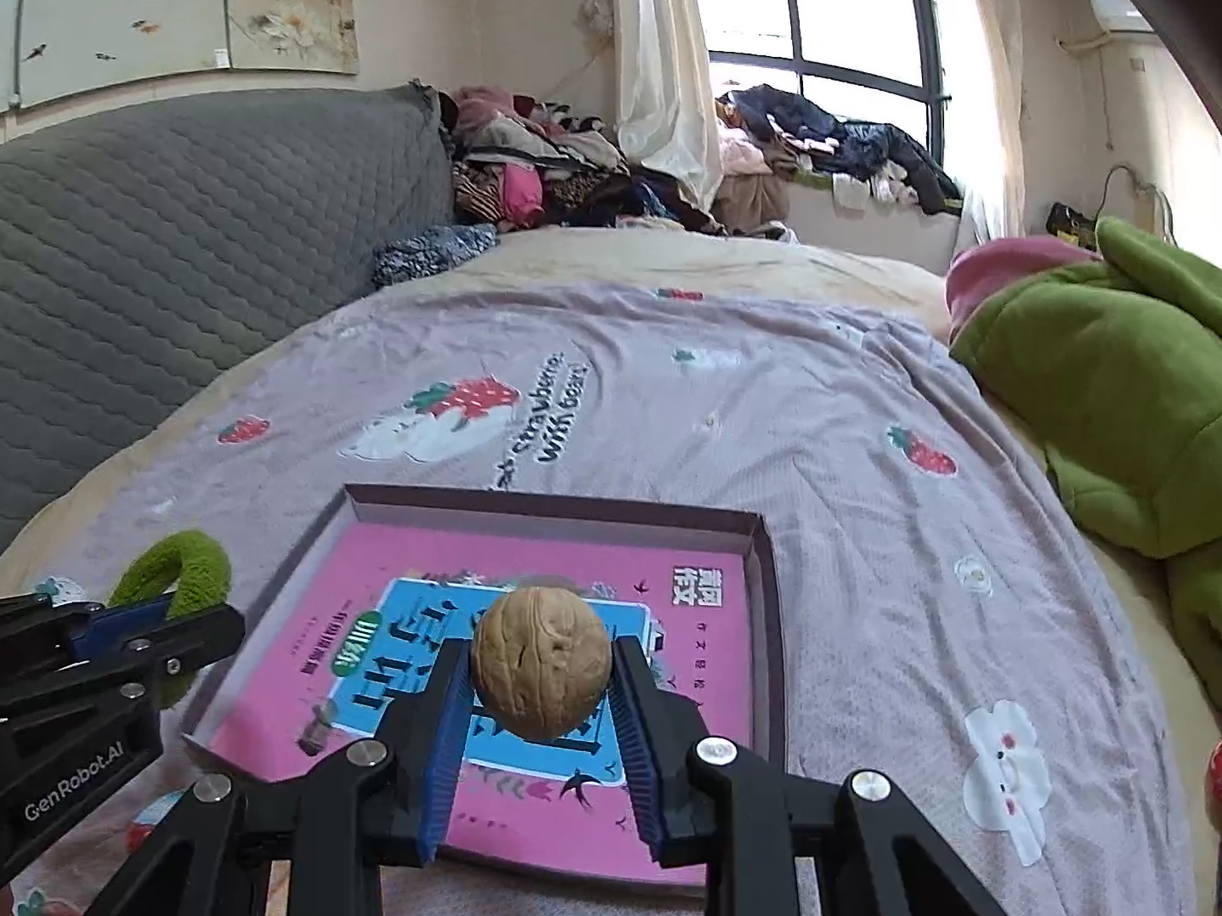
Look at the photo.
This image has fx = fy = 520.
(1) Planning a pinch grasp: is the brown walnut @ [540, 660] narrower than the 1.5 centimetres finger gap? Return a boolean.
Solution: False
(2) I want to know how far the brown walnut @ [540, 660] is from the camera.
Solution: 4 inches.
